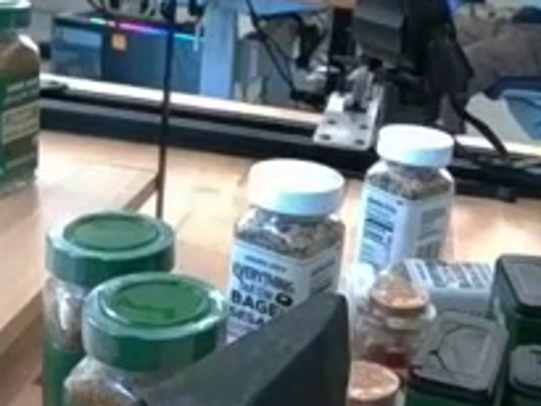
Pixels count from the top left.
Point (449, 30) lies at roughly 70 cm from the camera.
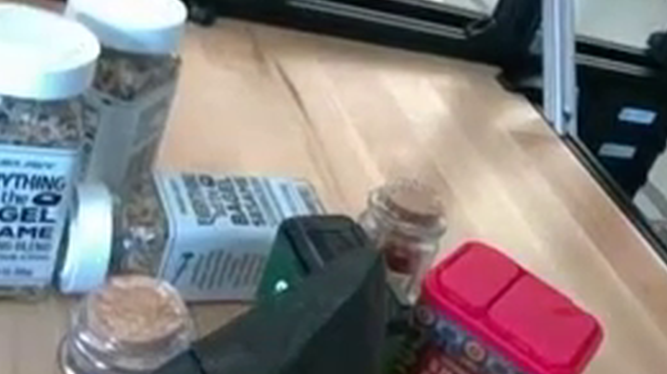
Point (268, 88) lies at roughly 56 cm from the camera.
